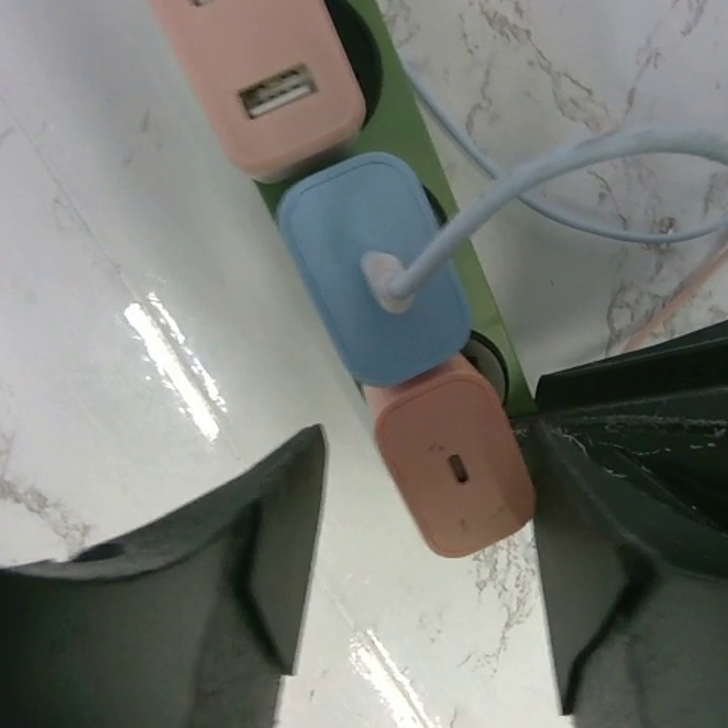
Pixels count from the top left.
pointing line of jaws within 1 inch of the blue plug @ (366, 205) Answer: No.
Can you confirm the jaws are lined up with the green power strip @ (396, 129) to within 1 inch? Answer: No.
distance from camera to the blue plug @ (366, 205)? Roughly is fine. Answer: 4 inches.
